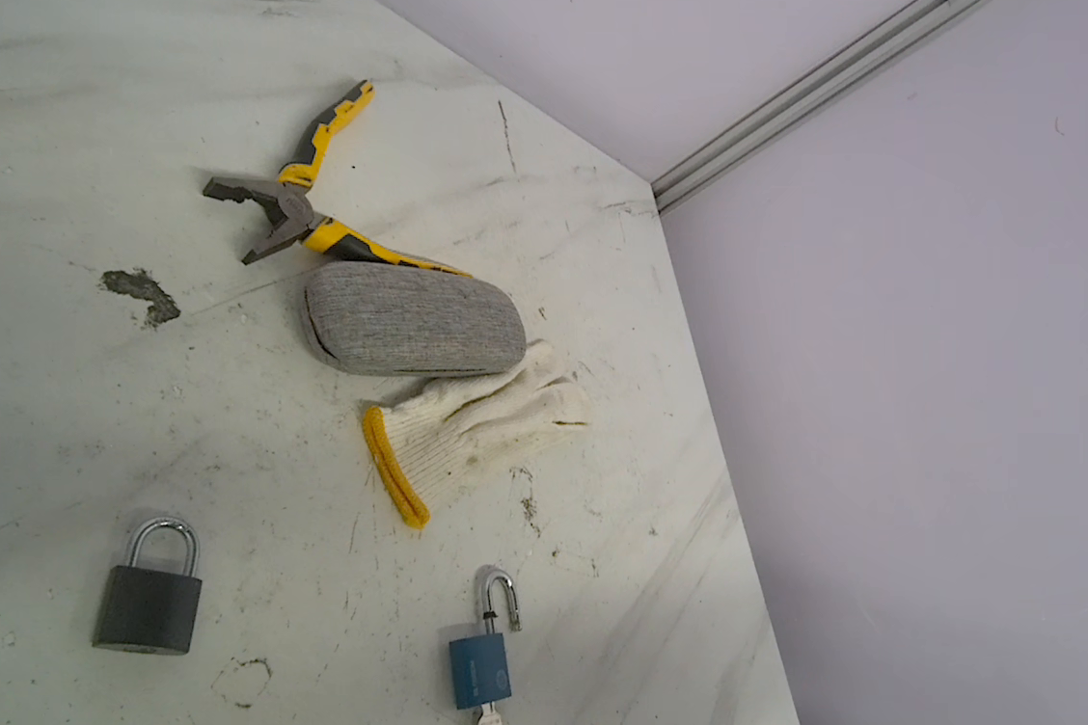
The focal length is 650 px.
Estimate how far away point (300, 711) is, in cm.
29.6
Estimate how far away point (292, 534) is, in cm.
31.8
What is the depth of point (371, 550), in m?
0.349
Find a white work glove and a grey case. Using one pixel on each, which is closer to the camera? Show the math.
White work glove: at (473, 425), depth ≈ 41.5 cm
Grey case: at (389, 321), depth ≈ 35.9 cm
Comparison: 35.9 < 41.5
Answer: grey case
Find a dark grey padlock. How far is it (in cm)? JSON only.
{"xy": [151, 603], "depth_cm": 25.4}
